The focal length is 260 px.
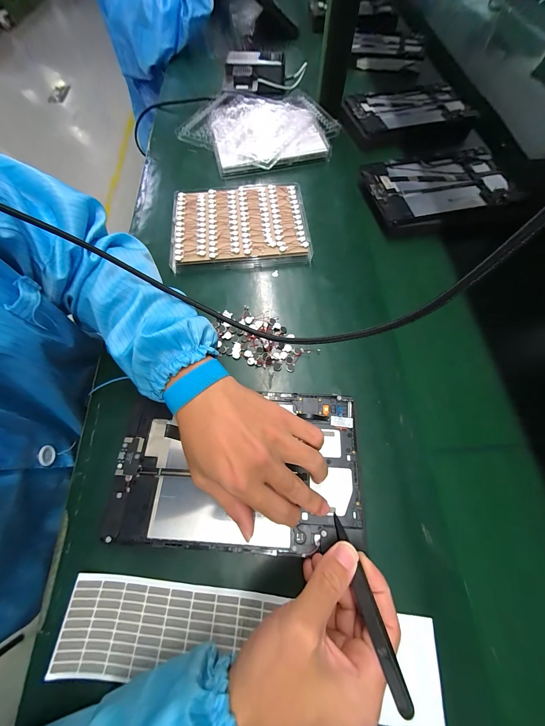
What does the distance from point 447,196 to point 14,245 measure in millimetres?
597

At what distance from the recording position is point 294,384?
32.0 cm

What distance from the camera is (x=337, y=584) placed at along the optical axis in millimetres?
183

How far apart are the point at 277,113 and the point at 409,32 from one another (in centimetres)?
59.6

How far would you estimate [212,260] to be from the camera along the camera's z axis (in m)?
0.384

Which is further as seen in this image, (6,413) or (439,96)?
(439,96)

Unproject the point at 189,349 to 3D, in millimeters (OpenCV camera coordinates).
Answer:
(-68, -11, 213)

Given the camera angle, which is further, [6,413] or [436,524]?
[436,524]

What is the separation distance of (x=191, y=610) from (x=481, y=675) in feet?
0.836

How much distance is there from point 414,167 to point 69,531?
726 millimetres

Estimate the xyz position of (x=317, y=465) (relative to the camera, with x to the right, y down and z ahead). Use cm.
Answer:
(3.6, 8.3, 20.9)

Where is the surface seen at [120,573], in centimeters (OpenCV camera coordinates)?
(-14.3, 19.9, 24.0)

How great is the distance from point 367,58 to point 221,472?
1.045 m

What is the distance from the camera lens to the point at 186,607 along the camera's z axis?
0.232 metres

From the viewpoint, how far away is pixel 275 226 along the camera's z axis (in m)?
0.406

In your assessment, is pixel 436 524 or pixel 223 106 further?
pixel 223 106

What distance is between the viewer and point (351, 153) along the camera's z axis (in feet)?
1.662

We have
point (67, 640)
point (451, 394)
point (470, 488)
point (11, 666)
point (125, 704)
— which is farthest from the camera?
point (11, 666)

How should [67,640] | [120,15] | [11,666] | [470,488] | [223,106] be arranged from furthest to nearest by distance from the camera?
[11,666] > [120,15] > [223,106] > [470,488] > [67,640]

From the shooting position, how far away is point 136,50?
26.66 inches

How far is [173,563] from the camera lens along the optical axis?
245 millimetres

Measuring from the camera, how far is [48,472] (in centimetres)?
25.6

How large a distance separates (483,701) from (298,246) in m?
0.507
